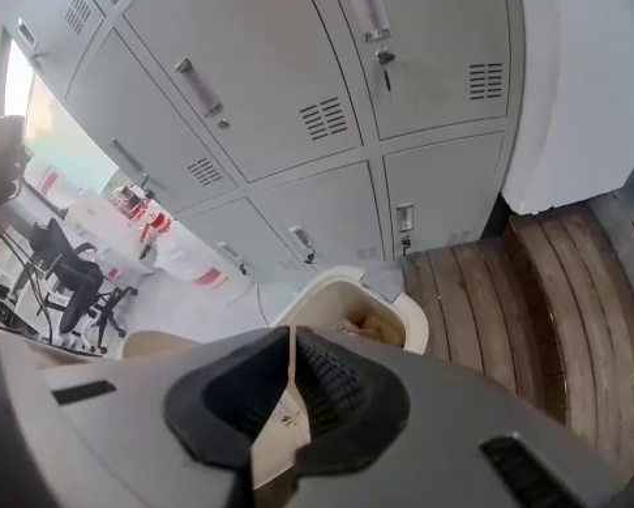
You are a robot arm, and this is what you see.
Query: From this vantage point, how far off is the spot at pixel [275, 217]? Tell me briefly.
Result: Around 20.3 inches.
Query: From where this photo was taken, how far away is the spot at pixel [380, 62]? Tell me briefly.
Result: Depth: 8.1 inches.
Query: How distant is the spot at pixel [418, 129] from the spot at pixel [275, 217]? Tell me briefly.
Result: It comes to 15.2 inches.
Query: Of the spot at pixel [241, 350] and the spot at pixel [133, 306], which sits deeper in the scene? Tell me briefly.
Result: The spot at pixel [133, 306] is the more distant one.
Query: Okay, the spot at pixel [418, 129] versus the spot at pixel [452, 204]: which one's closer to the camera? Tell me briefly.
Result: The nearer one is the spot at pixel [418, 129].
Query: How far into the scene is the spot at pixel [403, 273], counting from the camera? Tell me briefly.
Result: The depth is 24.2 inches.
